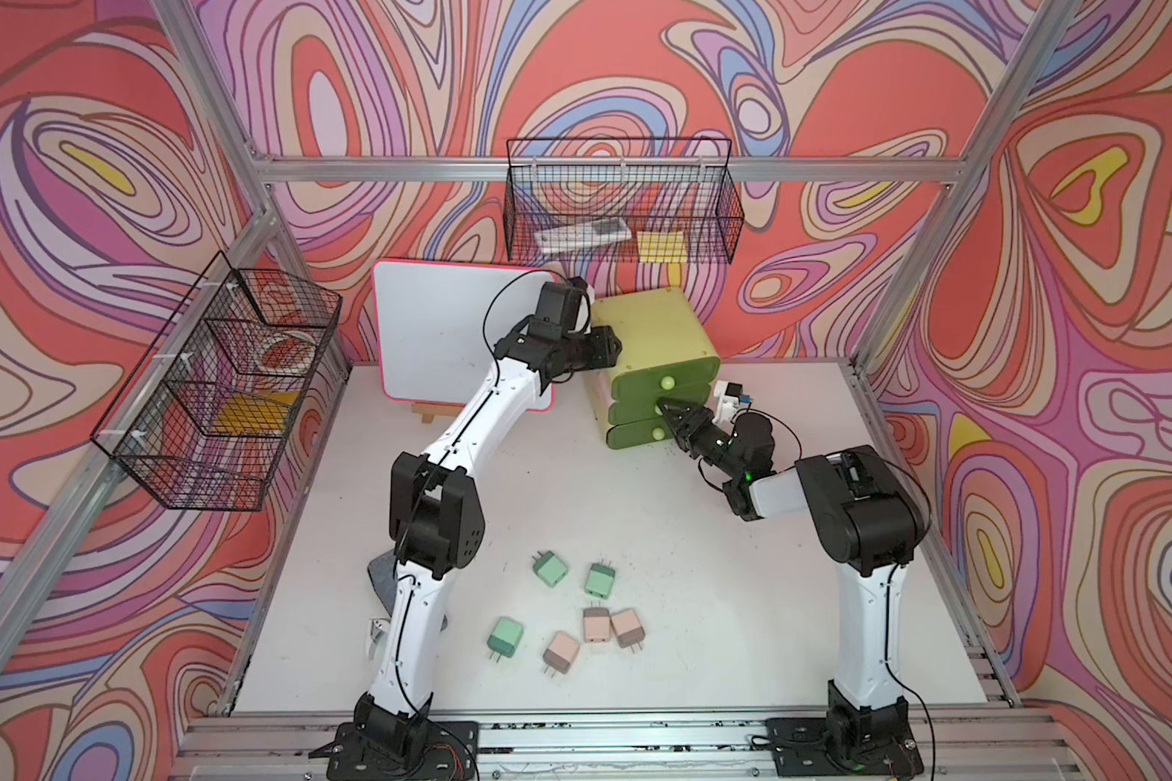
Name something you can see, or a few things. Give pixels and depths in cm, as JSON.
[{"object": "yellow item in left basket", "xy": [239, 413], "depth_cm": 72.7}, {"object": "grey remote in back basket", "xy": [583, 235], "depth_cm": 90.5}, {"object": "yellow sponge in back basket", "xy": [673, 245], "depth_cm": 92.7}]
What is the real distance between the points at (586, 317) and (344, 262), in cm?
56.3
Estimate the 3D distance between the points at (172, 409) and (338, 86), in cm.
53.4
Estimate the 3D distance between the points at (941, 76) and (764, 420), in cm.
57.8
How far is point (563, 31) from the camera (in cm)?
78.2
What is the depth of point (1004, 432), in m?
0.840
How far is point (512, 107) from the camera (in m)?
0.860
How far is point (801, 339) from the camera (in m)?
1.230
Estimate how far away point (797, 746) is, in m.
0.747
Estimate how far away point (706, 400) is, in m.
1.024
